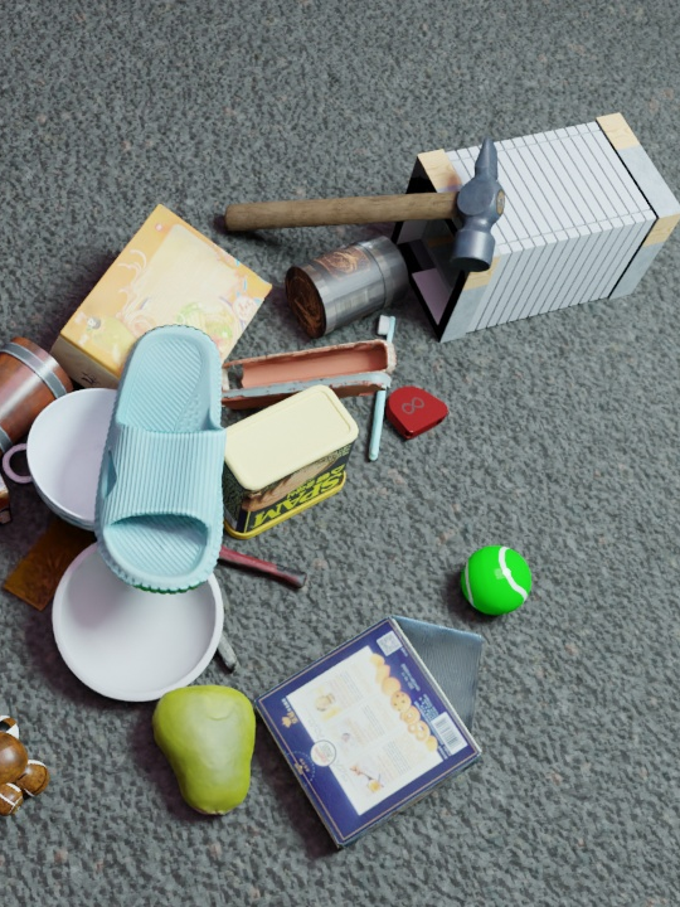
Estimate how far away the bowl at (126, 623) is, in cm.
103.5
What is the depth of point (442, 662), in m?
1.043
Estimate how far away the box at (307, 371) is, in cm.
113.7
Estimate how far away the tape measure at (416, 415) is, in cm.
119.9
